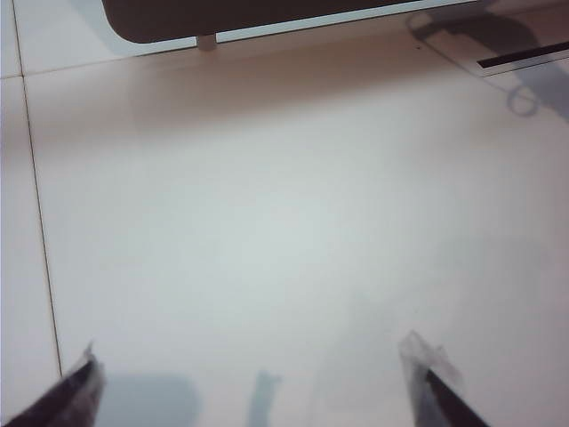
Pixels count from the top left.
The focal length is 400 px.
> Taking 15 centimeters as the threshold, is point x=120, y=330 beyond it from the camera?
yes
